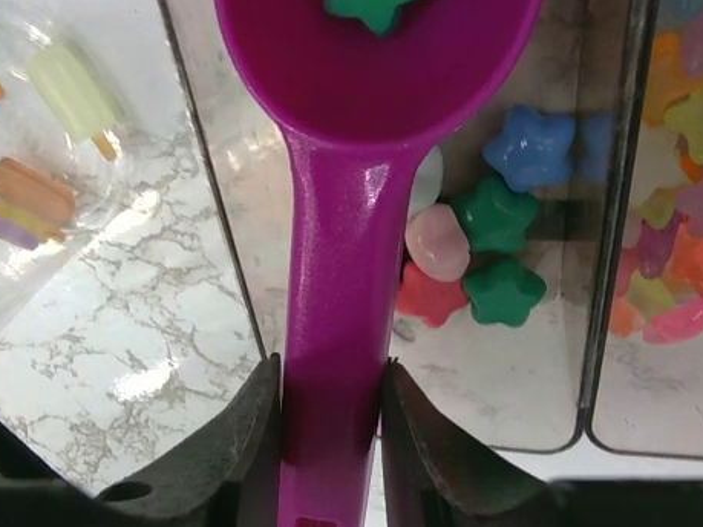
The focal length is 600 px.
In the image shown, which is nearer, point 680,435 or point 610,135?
point 610,135

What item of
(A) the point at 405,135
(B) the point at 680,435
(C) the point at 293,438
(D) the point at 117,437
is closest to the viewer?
(A) the point at 405,135

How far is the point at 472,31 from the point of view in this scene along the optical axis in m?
0.112

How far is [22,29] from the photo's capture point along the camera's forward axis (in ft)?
0.586

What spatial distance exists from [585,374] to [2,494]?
8.09 inches

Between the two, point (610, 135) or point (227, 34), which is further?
point (610, 135)

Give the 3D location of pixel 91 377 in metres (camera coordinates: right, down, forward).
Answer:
(-0.119, 0.052, 0.268)

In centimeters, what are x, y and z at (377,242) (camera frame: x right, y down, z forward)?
(0.5, -0.4, 11.7)

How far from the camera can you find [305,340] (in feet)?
0.406

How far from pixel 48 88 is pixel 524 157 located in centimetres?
14.1

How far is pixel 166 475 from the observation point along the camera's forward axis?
77 millimetres

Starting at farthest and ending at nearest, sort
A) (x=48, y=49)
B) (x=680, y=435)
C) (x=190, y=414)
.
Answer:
1. (x=190, y=414)
2. (x=680, y=435)
3. (x=48, y=49)

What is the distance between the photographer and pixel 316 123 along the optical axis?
0.109 meters

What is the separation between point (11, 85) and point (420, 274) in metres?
0.138

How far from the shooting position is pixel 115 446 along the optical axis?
295mm

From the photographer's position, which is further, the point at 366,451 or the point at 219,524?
the point at 366,451

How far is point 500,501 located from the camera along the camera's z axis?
0.065 m

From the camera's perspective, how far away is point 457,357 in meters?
0.217

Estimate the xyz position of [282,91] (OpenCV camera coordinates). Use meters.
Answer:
(-0.013, -0.032, 0.112)

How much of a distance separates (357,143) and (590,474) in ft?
0.629

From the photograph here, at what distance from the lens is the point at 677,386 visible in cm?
20.4

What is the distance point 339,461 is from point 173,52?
0.124m

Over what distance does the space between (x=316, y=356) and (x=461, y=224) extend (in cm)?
7.1
